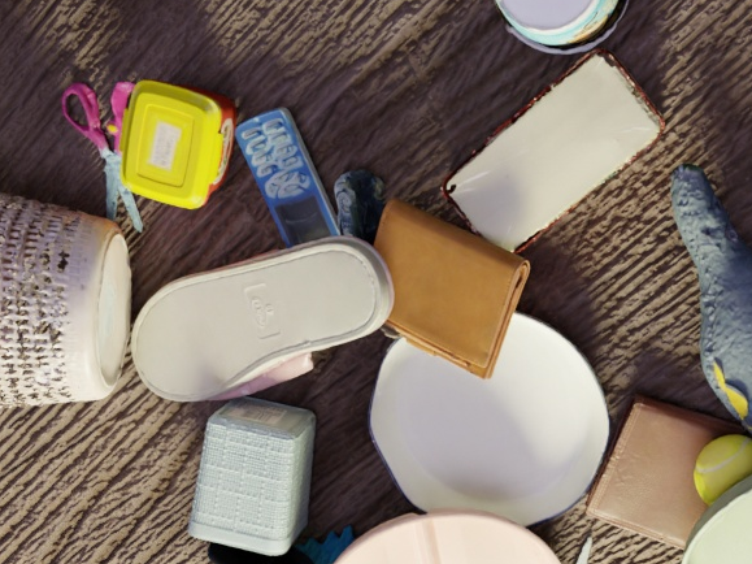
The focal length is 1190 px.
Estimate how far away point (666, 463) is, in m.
1.01
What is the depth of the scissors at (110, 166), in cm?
101.3
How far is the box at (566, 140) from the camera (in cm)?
92.8
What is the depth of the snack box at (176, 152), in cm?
96.3
